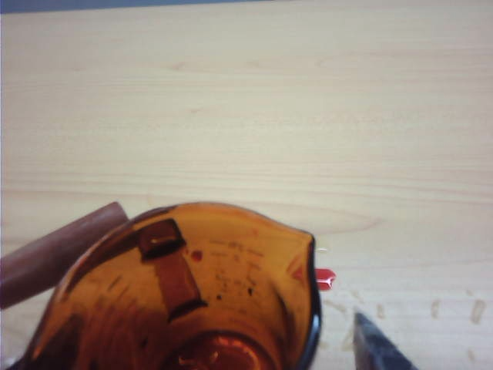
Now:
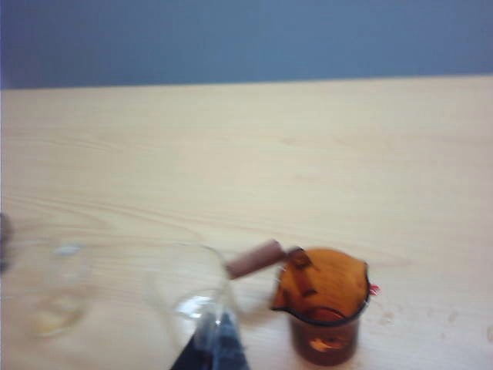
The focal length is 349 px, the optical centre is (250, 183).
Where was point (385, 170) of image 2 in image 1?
[318, 92]
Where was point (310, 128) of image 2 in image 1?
[208, 50]
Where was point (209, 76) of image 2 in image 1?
out of view
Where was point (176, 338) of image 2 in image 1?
out of view
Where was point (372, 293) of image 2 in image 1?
[323, 285]
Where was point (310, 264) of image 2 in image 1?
[183, 246]
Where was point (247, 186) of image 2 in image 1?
[102, 129]
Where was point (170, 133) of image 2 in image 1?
out of view
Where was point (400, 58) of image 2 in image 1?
out of view
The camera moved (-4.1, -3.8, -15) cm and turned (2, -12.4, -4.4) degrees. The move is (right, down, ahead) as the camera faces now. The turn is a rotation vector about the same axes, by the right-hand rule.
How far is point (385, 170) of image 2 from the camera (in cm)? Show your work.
Match in image 1: (318, 92)
Lens distortion: small
Without the rotation = (318, 92) rotated by (-2, 12.4, 4.4) degrees = (407, 108)
Disparity in y = 108 - 170 = -62 px
Pixels from centre = 108 - 183 = -75 px
Depth = (focal length * move down - pixels from centre * move ahead) / disparity = (349 * (-3.8) - (-75) * (-15)) / (-62) = (-1326.2 - 1125) / (-62) = -2451.2 / (-62) = 39.5 cm
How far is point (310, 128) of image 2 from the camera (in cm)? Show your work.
Match in image 1: (208, 50)
Lens distortion: small
Without the rotation = (208, 50) rotated by (-2, 12.4, 4.4) degrees = (294, 64)
Disparity in y = 64 - 128 = -64 px
Pixels from centre = 64 - 183 = -119 px
Depth = (focal length * move down - pixels from centre * move ahead) / disparity = (349 * (-3.8) - (-119) * (-15)) / (-64) = (-1326.2 - 1785) / (-64) = -3111.2 / (-64) = 48.6 cm
